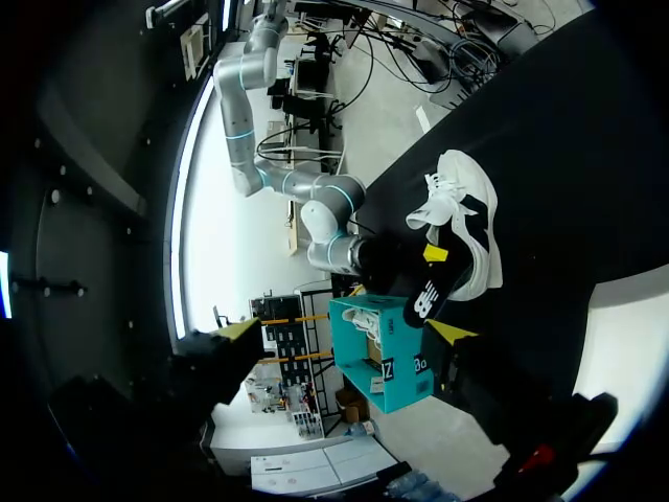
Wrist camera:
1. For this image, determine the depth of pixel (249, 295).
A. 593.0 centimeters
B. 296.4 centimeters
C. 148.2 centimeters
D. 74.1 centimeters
B.
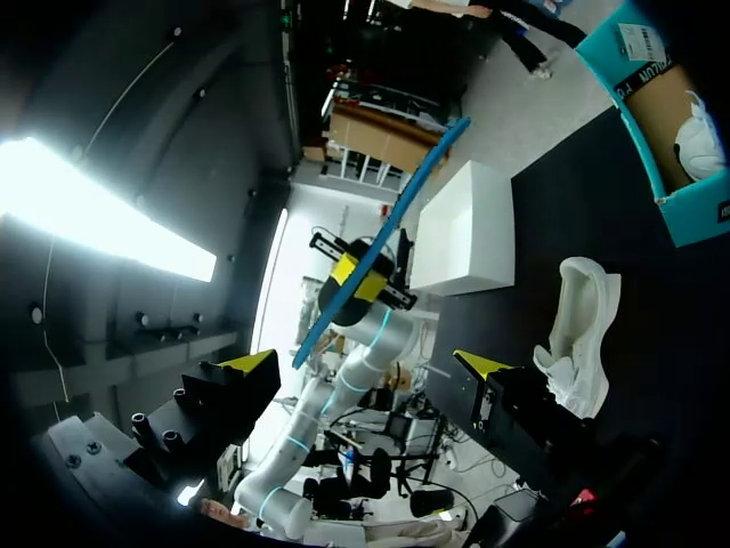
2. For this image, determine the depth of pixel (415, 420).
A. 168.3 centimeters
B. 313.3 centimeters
A.
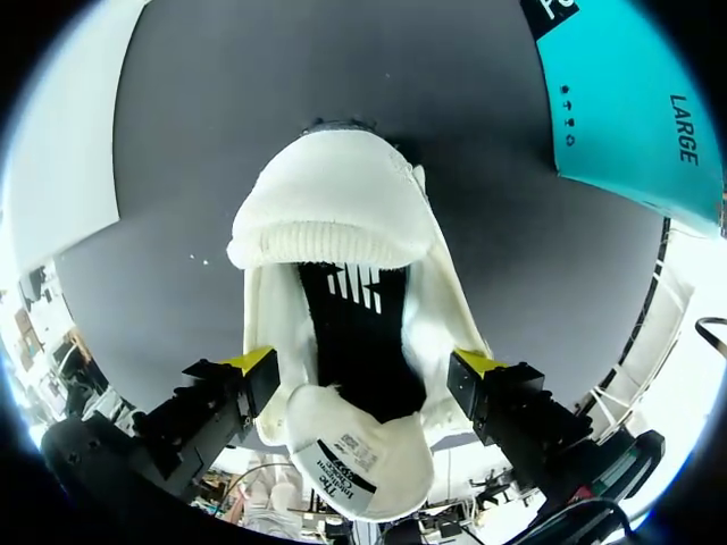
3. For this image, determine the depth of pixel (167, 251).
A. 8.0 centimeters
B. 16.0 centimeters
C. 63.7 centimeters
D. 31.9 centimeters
B.
